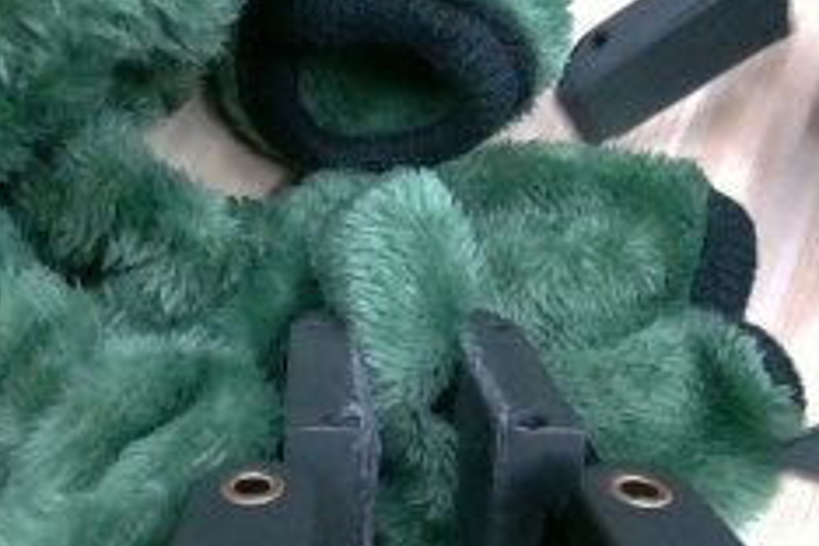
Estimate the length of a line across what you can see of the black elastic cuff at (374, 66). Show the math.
Physical span ≈ 4.6 cm
Opposite edges: (236, 66), (533, 66)
Span in the image = 533 − 236 = 297 px
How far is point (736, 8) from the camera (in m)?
0.12
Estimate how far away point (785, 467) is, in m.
0.10
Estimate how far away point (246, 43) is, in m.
0.12
